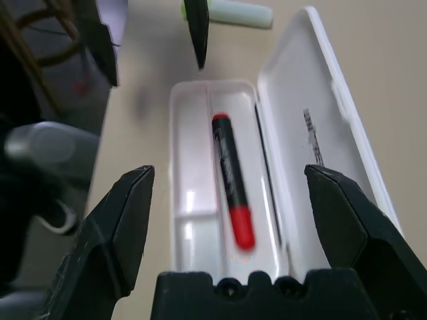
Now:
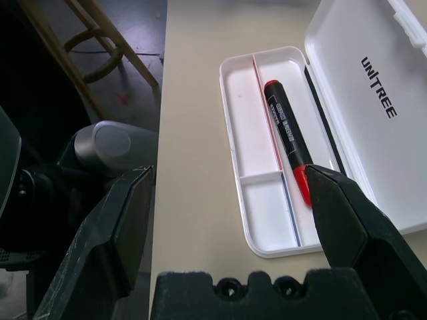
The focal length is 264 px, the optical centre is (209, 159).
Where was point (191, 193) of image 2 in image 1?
hidden
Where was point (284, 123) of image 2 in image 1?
[226, 159]
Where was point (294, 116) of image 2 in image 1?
[237, 153]
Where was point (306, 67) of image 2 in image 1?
[256, 104]
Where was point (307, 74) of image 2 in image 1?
[256, 111]
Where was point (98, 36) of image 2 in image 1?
[59, 17]
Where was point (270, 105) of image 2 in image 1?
[215, 138]
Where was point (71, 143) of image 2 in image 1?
[3, 141]
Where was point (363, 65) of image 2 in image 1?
[304, 114]
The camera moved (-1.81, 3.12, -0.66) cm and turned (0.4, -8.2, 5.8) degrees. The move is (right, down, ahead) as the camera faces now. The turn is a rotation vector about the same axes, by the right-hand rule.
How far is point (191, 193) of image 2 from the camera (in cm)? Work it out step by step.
Match in image 1: hidden, so can't triangulate
Estimated depth ≈ 23.2 cm
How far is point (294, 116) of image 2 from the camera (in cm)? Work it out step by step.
Match in image 1: (237, 153)
Lens distortion: small
Corrected for the turn = (237, 153) rotated by (-0.4, 8.2, -5.8) degrees = (275, 150)
Shift in y = 150 − 116 = 34 px
Pixels from centre = 150 − 159 = -9 px
Depth = (focal length × move down − pixels from centre × move ahead) / shift = (264 × 3.12 − (-9) × (-0.66)) / 34 = (823.68 − 5.94) / 34 = 817.74 / 34 = 24.1 cm
